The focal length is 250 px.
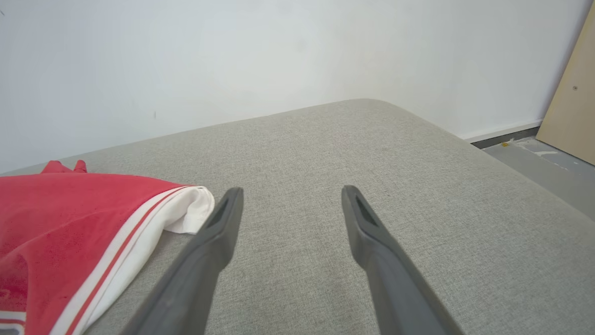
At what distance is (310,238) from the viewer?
0.208 metres

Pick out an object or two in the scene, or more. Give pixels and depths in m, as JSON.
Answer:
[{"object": "garment", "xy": [69, 233], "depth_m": 0.193}]

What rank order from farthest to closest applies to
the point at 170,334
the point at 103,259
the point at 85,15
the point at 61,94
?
the point at 61,94
the point at 85,15
the point at 103,259
the point at 170,334

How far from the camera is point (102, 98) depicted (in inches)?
21.39

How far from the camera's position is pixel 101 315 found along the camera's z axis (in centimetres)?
16.8

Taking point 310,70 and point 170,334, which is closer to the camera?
point 170,334

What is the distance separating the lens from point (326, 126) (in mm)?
393

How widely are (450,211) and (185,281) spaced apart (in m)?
0.232

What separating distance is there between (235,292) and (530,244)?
0.238m

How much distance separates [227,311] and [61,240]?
147 mm

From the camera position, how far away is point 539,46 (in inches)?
28.85

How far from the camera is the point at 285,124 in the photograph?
1.379 feet

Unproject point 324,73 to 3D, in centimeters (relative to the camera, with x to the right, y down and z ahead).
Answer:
(6.7, -23.3, 63.0)

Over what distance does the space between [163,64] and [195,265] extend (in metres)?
0.593

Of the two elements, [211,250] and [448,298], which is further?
[448,298]

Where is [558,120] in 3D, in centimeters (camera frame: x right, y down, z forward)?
(89.3, -16.5, 80.1)

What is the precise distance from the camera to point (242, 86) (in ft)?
1.971

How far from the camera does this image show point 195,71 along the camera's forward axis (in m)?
0.565
